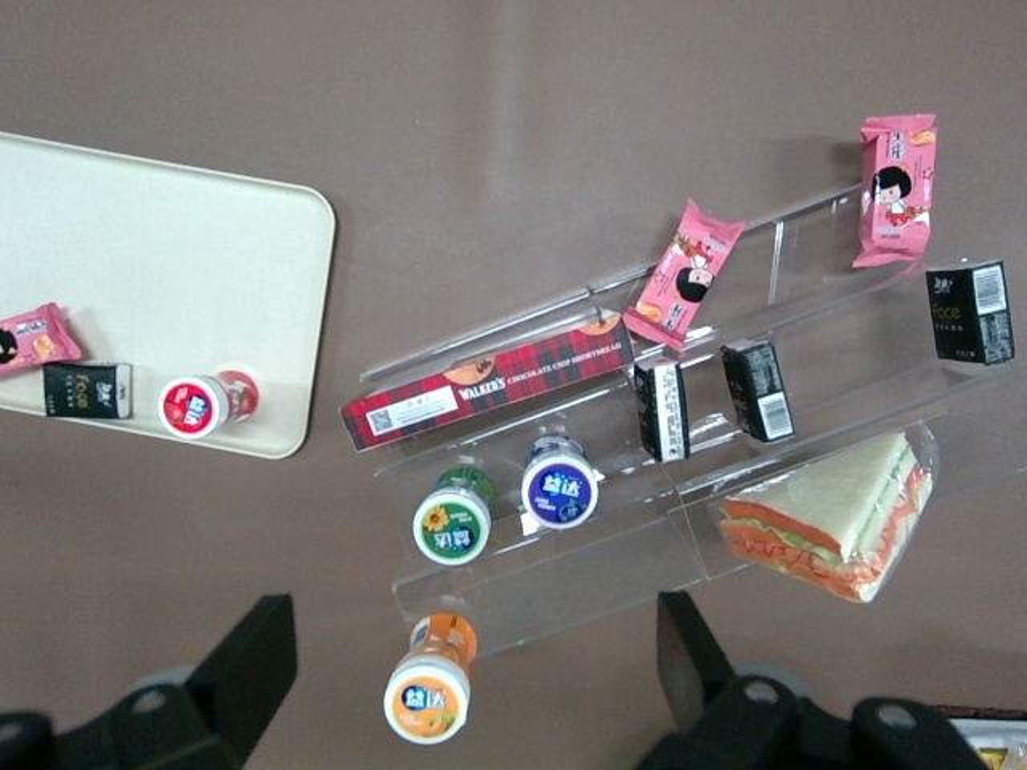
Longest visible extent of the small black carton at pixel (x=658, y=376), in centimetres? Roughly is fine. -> 8 cm
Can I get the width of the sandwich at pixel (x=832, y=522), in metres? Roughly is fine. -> 0.13 m
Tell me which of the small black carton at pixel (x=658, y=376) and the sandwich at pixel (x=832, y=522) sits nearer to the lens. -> The sandwich
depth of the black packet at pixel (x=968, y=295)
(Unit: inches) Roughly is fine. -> 18 in
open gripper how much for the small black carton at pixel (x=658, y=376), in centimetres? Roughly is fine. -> 4 cm
